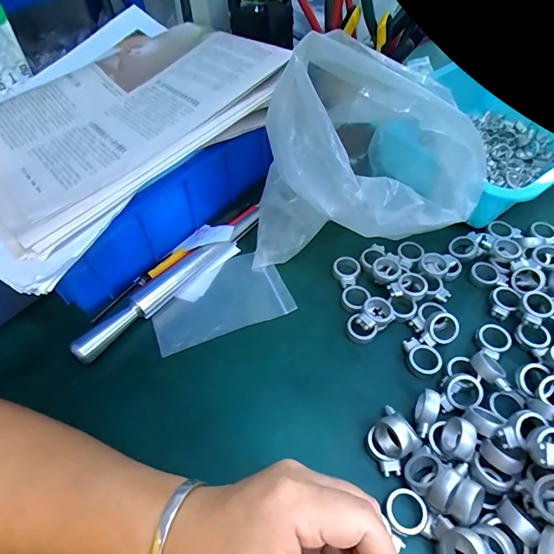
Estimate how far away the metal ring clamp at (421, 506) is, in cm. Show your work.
Edges: (406, 488), (406, 536)
Real size ≈ 3.1 cm
Size in pixels = 536 − 488 = 48 px
Focal length ≈ 390 px
Depth = focal length × real size ÷ size in pixels = 390 × 3.1 ÷ 48 = 25.2 cm
